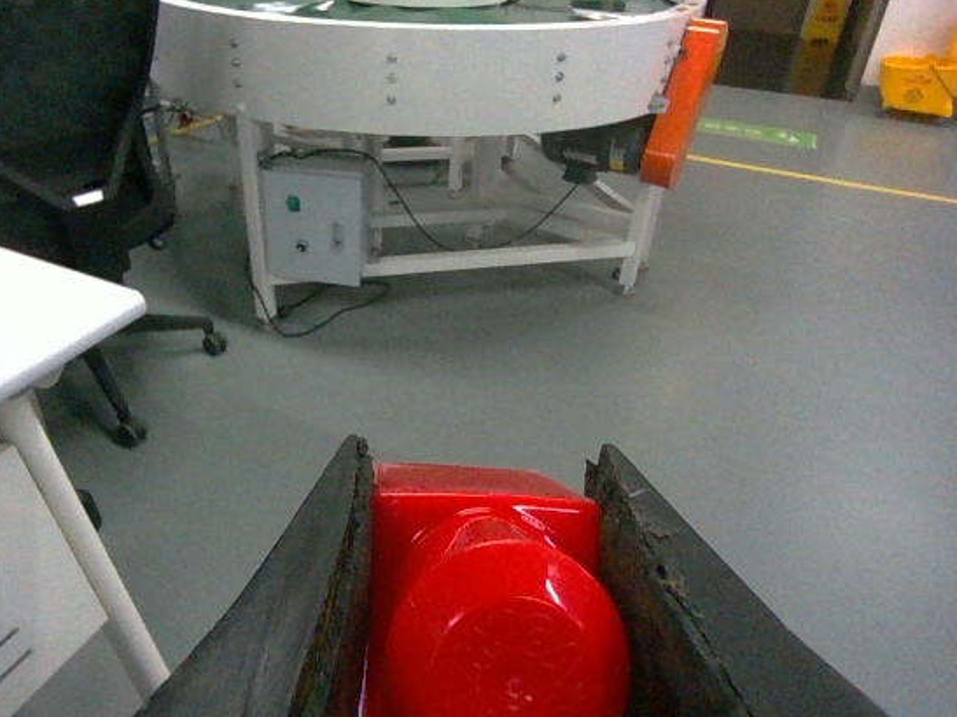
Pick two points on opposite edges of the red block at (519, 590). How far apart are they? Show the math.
True size: about 2.8 cm
Edges: (371, 590), (606, 590)
Apparent size = 606 - 371 = 235 px
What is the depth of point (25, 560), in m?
0.73
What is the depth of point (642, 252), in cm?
223.5
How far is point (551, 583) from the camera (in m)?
0.07
